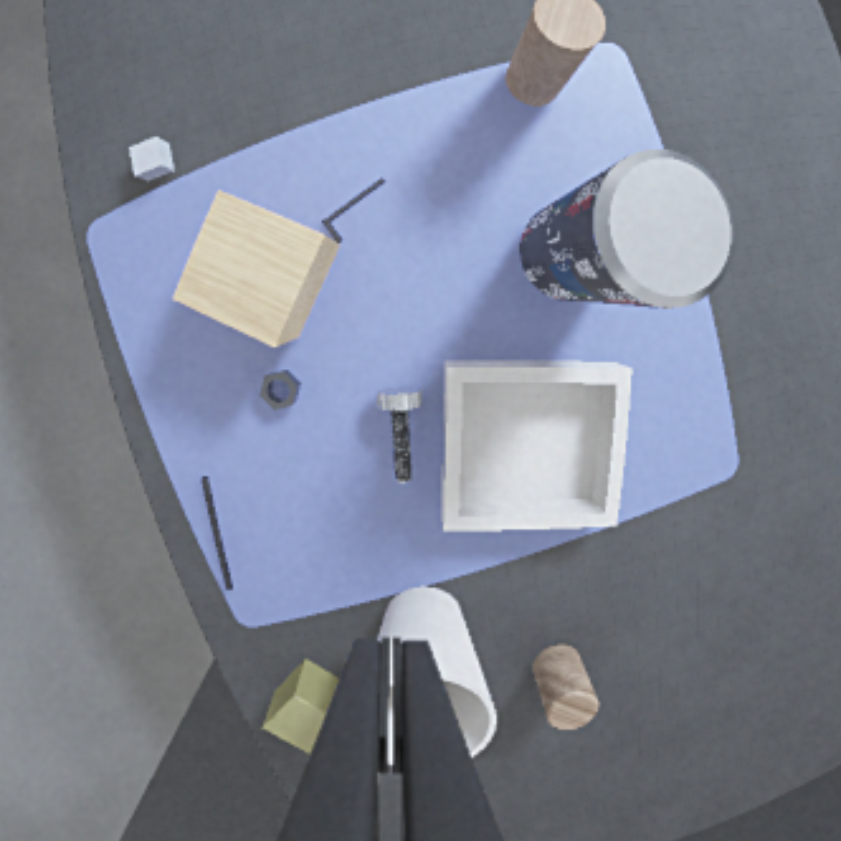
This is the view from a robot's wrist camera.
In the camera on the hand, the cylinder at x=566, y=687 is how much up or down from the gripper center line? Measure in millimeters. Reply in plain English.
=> A correction of 182 millimeters down.
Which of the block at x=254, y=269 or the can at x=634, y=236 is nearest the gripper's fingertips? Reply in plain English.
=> The can sits closer.
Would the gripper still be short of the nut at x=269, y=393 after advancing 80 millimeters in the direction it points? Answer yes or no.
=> Yes.
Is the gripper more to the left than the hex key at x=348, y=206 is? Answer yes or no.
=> No.
